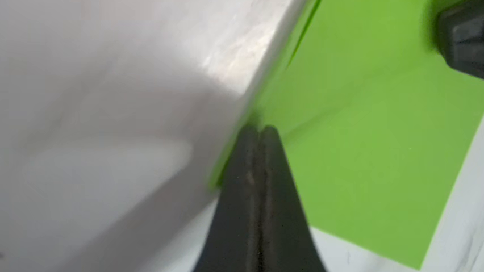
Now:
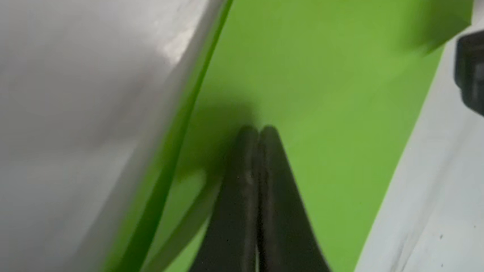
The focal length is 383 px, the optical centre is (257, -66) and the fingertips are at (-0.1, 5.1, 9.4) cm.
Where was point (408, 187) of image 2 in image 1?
[475, 179]
